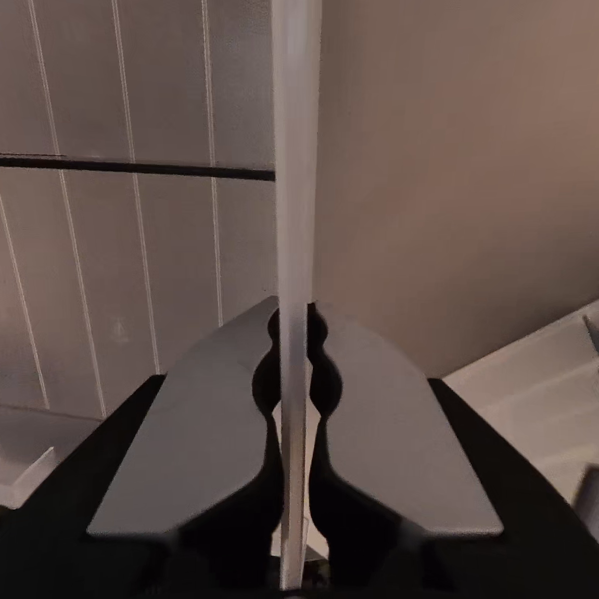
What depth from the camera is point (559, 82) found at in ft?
0.585

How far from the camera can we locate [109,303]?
19.9cm

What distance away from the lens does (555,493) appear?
6.7cm

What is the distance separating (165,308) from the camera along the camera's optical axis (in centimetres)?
19.7

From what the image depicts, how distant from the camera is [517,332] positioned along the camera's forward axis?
235 mm

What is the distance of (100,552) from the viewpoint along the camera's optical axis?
2.31 inches

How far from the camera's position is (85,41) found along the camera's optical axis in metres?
0.170

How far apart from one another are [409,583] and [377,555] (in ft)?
0.041

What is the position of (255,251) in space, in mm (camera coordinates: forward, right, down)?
(184, -19, -19)

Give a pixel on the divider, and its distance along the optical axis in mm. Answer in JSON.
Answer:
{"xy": [33, 162], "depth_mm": 185}

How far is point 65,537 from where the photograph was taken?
0.200ft

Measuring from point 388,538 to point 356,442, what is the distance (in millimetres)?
18

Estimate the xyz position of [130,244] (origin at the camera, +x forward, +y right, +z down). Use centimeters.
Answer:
(18.9, -7.5, -2.3)

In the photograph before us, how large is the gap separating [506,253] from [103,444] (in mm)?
206

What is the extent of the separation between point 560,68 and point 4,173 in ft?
0.773
